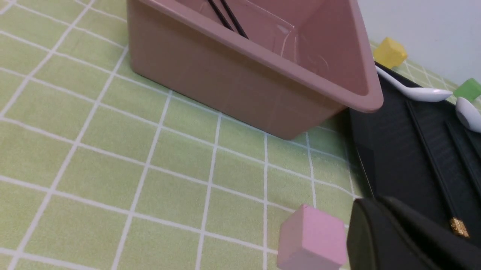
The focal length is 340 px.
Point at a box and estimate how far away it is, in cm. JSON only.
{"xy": [244, 82], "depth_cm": 26.4}
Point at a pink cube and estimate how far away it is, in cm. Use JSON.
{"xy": [312, 240], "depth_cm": 21.8}
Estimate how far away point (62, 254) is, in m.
0.180
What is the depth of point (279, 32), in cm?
46.9
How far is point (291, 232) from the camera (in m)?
0.233
